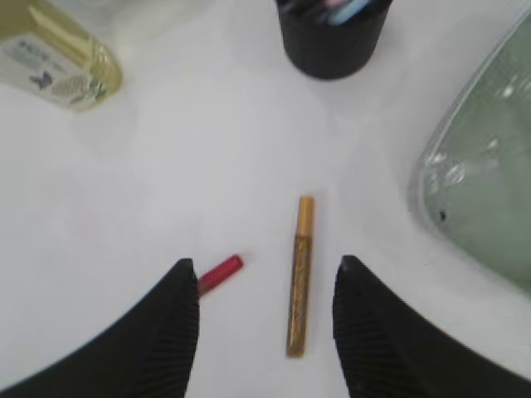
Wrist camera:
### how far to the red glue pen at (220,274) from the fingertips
216 mm

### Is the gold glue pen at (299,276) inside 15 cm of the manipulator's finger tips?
No

